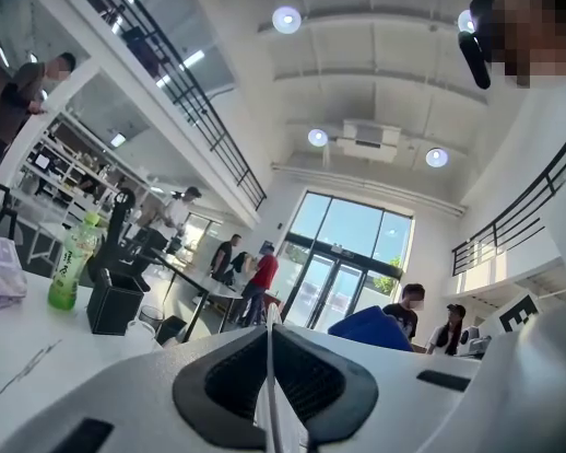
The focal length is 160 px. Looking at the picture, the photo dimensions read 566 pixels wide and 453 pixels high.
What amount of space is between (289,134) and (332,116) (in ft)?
5.533

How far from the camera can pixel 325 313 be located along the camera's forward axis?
399.6 centimetres

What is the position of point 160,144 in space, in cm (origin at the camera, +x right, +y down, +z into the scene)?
(-253.9, -180.7, 281.5)

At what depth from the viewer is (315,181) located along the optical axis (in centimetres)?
572.1

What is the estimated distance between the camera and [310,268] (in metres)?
4.657

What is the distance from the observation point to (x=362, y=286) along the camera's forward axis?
4116 mm

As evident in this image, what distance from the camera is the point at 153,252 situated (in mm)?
1581

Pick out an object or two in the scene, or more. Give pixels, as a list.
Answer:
- plate (271,385)

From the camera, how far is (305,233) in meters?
5.191

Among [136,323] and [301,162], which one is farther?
[301,162]

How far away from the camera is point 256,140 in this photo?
4900 millimetres

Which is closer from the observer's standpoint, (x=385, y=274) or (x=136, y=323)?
(x=136, y=323)

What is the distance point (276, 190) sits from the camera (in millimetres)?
5899

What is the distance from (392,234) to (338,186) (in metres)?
2.276

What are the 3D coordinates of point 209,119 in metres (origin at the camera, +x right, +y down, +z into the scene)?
(-1.596, -2.456, 3.227)

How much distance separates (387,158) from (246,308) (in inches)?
209.92

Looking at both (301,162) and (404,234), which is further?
(301,162)

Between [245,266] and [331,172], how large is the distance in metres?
4.037
